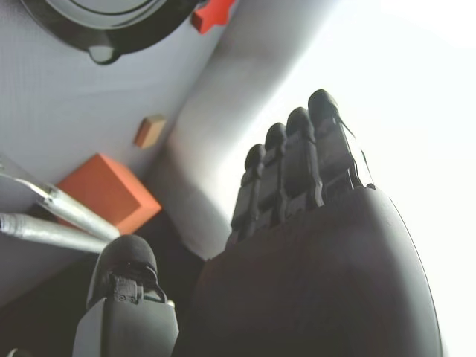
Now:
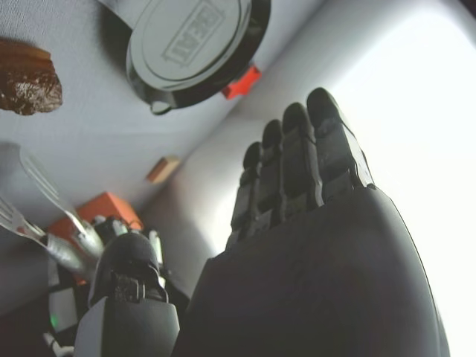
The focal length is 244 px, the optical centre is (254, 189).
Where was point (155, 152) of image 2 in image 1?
[135, 112]
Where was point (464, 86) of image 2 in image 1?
out of view
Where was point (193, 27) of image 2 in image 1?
out of view
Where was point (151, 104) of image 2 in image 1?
[88, 51]
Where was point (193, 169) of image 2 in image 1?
[186, 127]
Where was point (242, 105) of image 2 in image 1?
[228, 41]
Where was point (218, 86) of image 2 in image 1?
[181, 15]
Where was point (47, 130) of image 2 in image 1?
out of view
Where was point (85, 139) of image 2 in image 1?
[30, 107]
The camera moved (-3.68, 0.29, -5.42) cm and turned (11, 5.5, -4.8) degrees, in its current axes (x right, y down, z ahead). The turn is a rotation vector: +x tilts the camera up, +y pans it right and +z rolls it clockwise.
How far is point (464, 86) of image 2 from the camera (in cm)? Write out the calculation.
Same point in image 1: out of view, so can't triangulate
Depth ≈ 33.1 cm
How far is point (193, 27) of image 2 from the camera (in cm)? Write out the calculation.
Same point in image 1: out of view, so can't triangulate
Depth ≈ 22.9 cm
